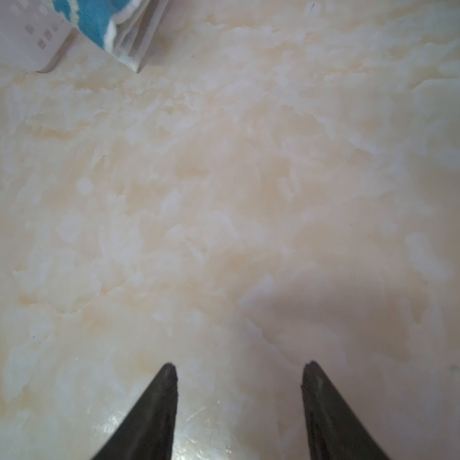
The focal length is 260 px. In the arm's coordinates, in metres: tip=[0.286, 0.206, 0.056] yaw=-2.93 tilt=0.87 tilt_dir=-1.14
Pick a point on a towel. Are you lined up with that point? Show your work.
Towel: pixel (117, 24)
Going straight down, the gripper lands at: (255, 366)
Offset right in the picture ≈ -0.085 m
Offset up in the picture ≈ 0.210 m
Picture right, in the arm's axes = (cos(yaw), sin(yaw)) = (cos(-2.93), sin(-2.93)) = (-0.978, -0.210)
Picture up, in the arm's axes = (-sin(yaw), cos(yaw)) = (0.210, -0.978)
Move = offset right × picture right + offset up × picture up = -0.085 × (-0.978, -0.210) + 0.210 × (0.210, -0.978) = (0.127, -0.188) m
Goal = tip + move = (0.286, 0.206) + (0.127, -0.188) = (0.413, 0.018) m
Length of the move = √(0.127² + (-0.188)²) = 0.227 m
Lined up (within 0.02 m)? 0.227 ≥ 0.02, so no
